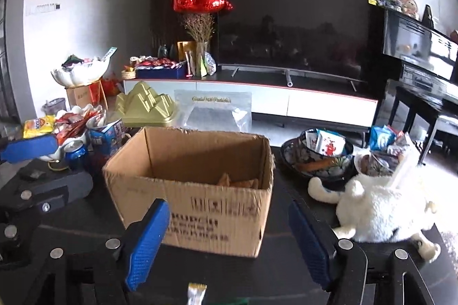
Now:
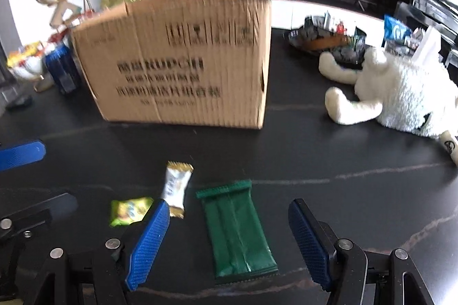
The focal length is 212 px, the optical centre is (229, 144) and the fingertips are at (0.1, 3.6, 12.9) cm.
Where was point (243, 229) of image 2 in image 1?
out of view
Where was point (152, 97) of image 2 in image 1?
[174, 233]
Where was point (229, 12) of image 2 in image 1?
[240, 198]
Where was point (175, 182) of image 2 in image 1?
[195, 298]
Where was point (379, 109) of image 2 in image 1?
[352, 233]
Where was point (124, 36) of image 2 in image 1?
[155, 194]
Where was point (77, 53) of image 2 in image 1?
[109, 189]
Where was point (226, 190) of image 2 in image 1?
out of view
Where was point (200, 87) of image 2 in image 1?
[213, 234]
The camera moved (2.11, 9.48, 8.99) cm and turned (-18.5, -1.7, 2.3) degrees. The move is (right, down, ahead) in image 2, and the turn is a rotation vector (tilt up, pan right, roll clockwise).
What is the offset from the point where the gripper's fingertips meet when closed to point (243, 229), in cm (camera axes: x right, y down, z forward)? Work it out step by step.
Match in image 1: out of view, so can't triangulate
Depth by eye ~ 17.1 cm
Right of the camera ~ 1.2 cm
Down from the camera ~ 7.3 cm
Offset = (right, down, depth) - fingertips = (1.2, 7.3, 17.1) - (0.1, 3.6, 12.9) = (1.1, 3.7, 4.2) cm
Is that point where the fingertips would close? no
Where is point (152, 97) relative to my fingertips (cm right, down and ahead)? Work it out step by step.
Match in image 1: (174, 233)
Lens distortion: too large to triangulate
Depth by eye ~ 23.7 cm
Right of the camera ~ -9.2 cm
Down from the camera ~ -5.6 cm
Offset = (right, down, depth) - fingertips = (-9.2, -5.6, 23.7) - (0.1, 3.6, 12.9) = (-9.3, -9.2, 10.8) cm
Is that point where the fingertips would close? no
